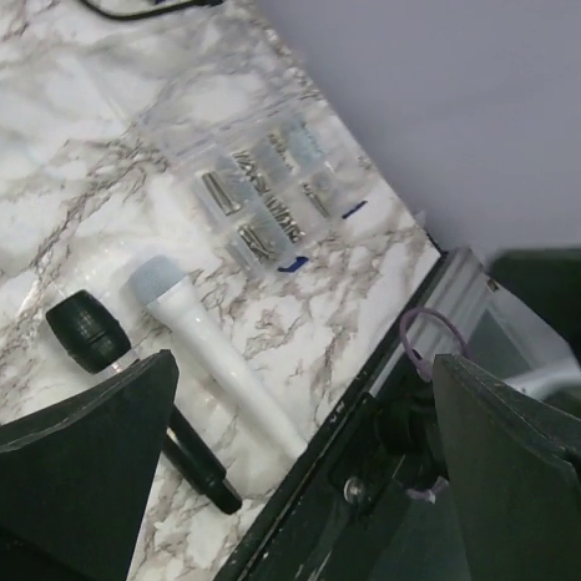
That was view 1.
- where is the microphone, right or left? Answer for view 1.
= left
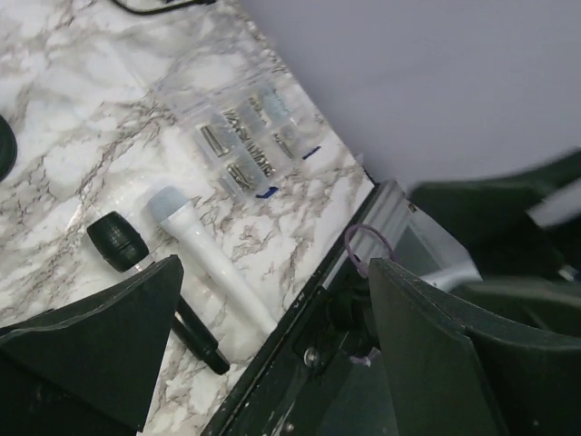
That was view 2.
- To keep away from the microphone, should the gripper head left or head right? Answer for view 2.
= right
